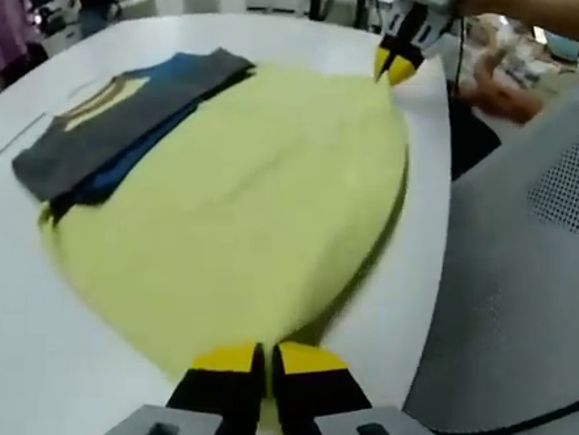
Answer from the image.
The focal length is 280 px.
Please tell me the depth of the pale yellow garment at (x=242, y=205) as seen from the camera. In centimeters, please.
19.3
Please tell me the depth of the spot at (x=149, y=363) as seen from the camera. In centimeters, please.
12.5
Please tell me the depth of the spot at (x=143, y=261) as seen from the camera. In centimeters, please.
15.9
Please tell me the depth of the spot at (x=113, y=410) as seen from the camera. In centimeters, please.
10.3
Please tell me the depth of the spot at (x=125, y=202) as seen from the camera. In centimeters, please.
19.1
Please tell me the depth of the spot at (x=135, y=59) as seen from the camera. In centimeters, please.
41.5
